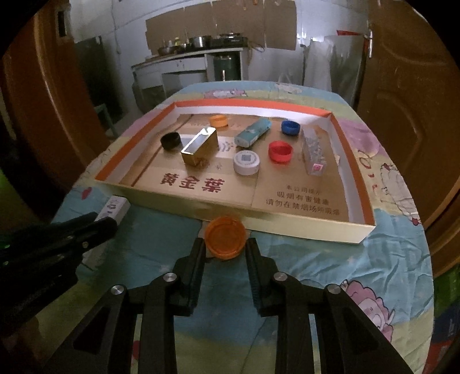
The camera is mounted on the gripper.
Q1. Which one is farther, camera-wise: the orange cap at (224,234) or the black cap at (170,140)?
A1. black cap

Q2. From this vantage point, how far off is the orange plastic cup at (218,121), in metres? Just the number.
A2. 0.267

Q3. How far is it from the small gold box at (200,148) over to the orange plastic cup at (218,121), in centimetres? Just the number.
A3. 8.5

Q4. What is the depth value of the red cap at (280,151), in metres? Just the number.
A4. 0.210

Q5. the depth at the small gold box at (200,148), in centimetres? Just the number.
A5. 21.1

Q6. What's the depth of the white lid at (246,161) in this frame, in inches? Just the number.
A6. 7.5

